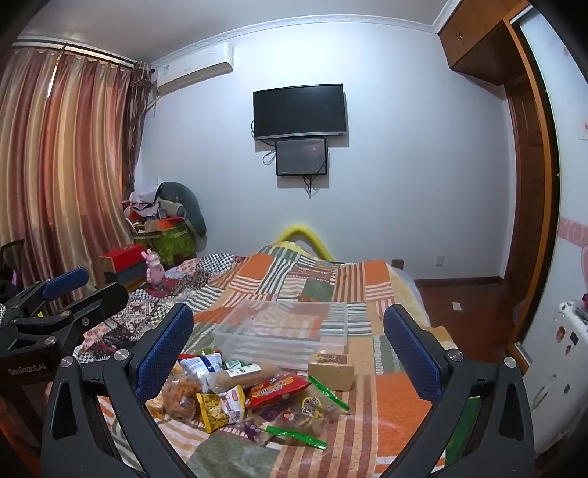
[request] Camera-to-tan block snack at pixel (330,371) range?
[reply] 317 millimeters
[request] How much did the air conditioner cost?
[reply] Can't tell from the photo
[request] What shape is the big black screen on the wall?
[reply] A wide rectangle
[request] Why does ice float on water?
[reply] Ice floats because it is less dense than liquid water.
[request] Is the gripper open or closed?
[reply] The gripper is open.
